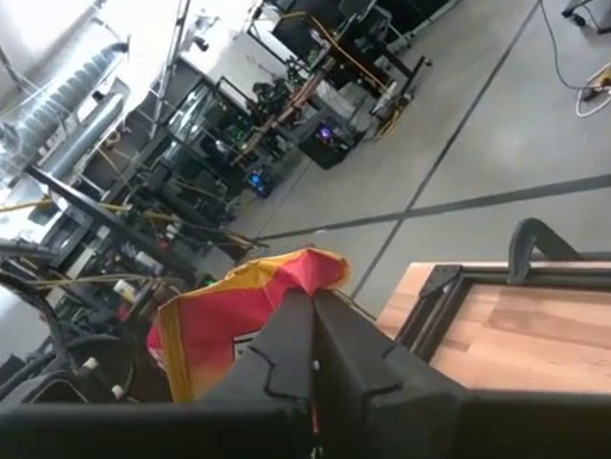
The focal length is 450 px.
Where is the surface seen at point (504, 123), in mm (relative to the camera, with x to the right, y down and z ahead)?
(1192, -639, 2855)

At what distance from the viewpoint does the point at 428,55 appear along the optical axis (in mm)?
5190

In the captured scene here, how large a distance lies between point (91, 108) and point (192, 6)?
5.785 ft

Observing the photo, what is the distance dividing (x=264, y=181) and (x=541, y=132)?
4126 mm

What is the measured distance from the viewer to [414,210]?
3.034m

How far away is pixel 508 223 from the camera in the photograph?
7.185 feet

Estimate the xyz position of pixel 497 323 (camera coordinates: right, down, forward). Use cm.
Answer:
(24.7, 12.3, 61.2)

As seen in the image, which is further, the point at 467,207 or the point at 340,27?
the point at 340,27

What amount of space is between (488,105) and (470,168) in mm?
631

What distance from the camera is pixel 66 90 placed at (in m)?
4.356

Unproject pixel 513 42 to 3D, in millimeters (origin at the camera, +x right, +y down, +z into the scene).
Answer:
(1548, -1398, 3533)

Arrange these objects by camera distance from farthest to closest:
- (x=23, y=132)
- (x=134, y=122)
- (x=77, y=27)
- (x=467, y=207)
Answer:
(x=134, y=122) > (x=77, y=27) > (x=23, y=132) > (x=467, y=207)

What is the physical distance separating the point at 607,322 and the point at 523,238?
0.151 meters

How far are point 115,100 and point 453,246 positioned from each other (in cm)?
439.0

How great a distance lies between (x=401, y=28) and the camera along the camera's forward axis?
561.4 centimetres

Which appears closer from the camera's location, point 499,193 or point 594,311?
point 594,311

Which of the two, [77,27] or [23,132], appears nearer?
[23,132]

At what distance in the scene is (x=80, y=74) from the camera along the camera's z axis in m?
4.415

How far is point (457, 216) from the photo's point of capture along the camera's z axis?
2574 mm

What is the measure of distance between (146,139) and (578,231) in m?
4.897

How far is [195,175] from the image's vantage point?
5748mm

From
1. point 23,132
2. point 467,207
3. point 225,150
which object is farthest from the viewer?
point 225,150

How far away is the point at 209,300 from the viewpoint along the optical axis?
116 mm
